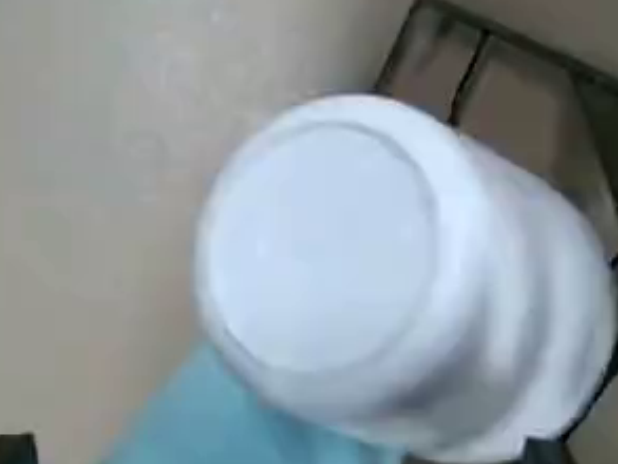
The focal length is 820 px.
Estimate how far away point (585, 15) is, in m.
0.273
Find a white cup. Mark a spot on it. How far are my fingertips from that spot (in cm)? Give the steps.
Where the fingertips would meet: pixel (285, 450), depth ≈ 15.6 cm
White cup: pixel (401, 287), depth ≈ 15.7 cm
Forward = object depth − fingertip depth = 15.7 − 15.6 = 0.1 cm
Right of the fingertips ≈ 2.2 cm
Down from the fingertips ≈ -3.1 cm
Total distance = √(forward² + right² + down²) = √(0.1² + 2.2² + (-3.1)²) = 3.8 cm
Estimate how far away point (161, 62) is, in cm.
30.0
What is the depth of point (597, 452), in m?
0.341
